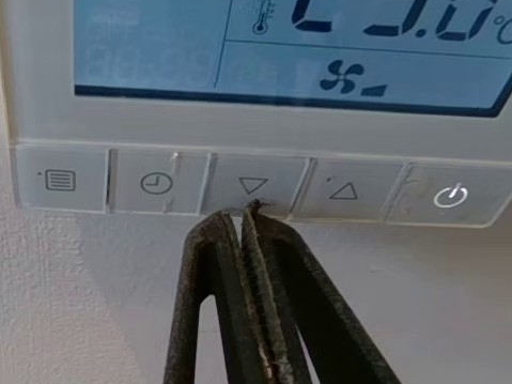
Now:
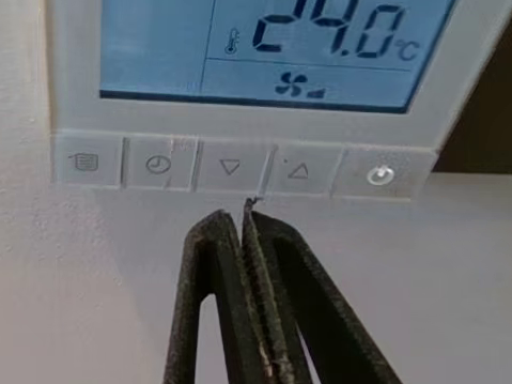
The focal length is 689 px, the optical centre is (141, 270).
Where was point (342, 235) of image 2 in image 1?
[378, 261]
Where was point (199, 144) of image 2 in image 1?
[212, 158]
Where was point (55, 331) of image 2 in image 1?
[29, 369]
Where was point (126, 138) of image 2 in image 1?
[114, 150]
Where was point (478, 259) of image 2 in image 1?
out of view
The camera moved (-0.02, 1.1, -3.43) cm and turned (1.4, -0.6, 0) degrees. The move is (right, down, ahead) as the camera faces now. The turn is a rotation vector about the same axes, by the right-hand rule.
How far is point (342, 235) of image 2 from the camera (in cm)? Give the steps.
In image 1: (378, 261)
Lens distortion: small
Without the rotation = (378, 261) rotated by (-1.4, 0.6, 0) degrees = (386, 278)
Parallax in x = 386 − 342 = 44 px
Pixels from centre = 386 − 141 = 245 px
Depth = (focal length × move right − pixels from centre × move ahead) / parallax = (689 × (-0.02) − 245 × (-3.43)) / 44 = (-13.78 − (-840.35)) / 44 = 826.57 / 44 = 18.8 cm
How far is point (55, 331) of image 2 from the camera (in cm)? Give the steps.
In image 1: (29, 369)
Lens distortion: small
Without the rotation = (29, 369) rotated by (-1.4, 0.6, 0) degrees = (36, 386)
Parallax in y = 386 − 331 = 55 px
Pixels from centre = 386 − 270 = 116 px
Depth = (focal length × move down − pixels from centre × move ahead) / parallax = (689 × 1.1 − 116 × (-3.43)) / 55 = (757.9 − (-397.88)) / 55 = 1155.78 / 55 = 21.0 cm
